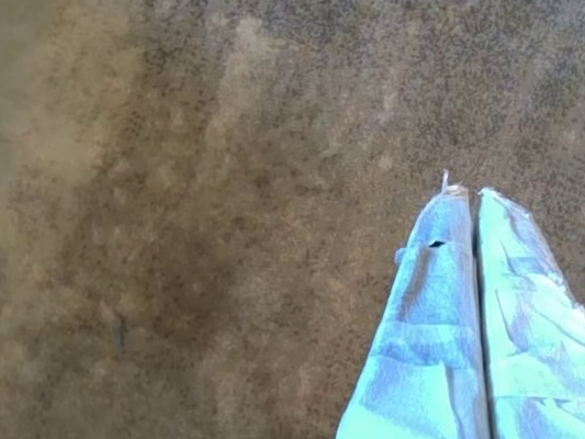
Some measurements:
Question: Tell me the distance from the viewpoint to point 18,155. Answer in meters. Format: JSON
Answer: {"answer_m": 0.607}

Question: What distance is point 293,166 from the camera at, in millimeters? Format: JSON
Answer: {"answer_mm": 580}

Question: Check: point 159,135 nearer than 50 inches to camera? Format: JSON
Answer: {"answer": true}

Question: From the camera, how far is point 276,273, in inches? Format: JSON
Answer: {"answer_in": 22.8}

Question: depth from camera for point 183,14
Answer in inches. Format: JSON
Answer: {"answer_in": 23.4}

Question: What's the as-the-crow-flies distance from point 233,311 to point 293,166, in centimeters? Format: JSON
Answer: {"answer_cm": 12.6}

